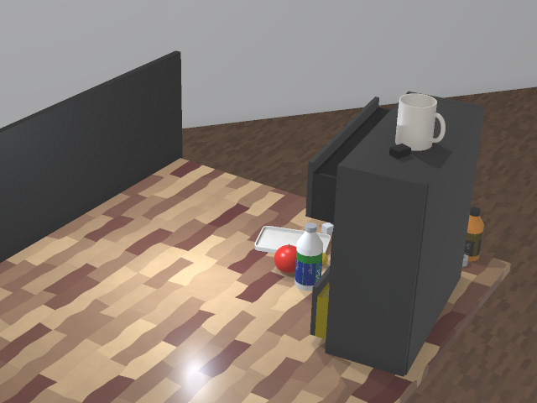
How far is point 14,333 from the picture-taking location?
7.625 feet

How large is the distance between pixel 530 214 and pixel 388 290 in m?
2.956

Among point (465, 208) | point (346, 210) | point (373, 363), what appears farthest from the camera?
point (465, 208)

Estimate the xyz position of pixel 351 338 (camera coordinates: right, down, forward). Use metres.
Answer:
(0.193, 0.317, 2.237)

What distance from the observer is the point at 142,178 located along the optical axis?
9.992 ft

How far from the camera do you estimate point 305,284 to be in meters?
2.513

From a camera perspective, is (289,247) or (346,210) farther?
(289,247)

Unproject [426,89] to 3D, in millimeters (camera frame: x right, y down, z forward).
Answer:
(1007, -713, 6169)

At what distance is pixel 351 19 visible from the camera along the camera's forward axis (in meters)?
5.758

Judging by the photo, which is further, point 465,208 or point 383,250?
point 465,208

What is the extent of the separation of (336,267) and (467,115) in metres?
0.501

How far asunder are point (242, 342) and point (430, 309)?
0.458 meters

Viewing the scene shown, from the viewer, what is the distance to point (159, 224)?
280.6 cm

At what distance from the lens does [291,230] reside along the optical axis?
9.109 ft

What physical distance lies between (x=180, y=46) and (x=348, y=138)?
3331 mm

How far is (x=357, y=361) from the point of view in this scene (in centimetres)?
225.9

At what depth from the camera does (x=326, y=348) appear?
7.486 feet
